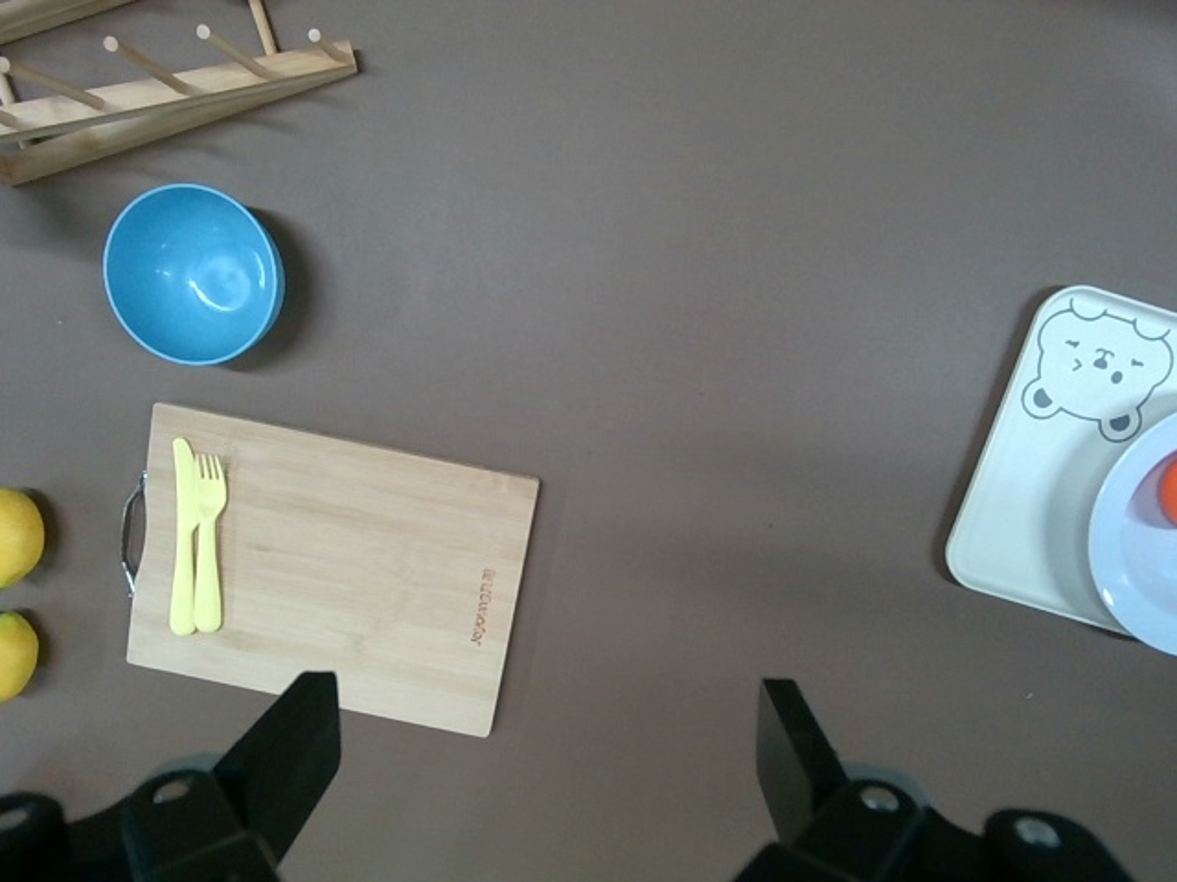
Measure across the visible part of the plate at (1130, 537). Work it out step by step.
Physical size ≈ 16.8 cm
Edge pixels: (1132, 441), (1132, 634)
Size in the image = 634 - 441 = 193 px
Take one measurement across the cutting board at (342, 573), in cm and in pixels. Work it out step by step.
Physical size ≈ 32.4 cm
Edge pixels: (146, 534), (514, 608)
Size in the image = sqrt((514 - 146)^2 + (608 - 534)^2) = 375 px
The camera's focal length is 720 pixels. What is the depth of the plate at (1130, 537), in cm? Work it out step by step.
Depth = focal length * physical size / size in the image = 720 * 16.8 / 193 = 62.7 cm
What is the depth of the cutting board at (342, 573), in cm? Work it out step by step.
Depth = focal length * physical size / size in the image = 720 * 32.4 / 375 = 62.2 cm
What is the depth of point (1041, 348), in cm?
58.7
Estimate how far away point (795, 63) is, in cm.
56.1
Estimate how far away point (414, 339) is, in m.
0.596
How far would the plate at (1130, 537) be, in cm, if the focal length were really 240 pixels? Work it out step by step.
Depth = focal length * physical size / size in the image = 240 * 16.8 / 193 = 20.9 cm
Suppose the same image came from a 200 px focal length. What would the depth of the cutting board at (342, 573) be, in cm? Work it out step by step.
Depth = focal length * physical size / size in the image = 200 * 32.4 / 375 = 17.3 cm
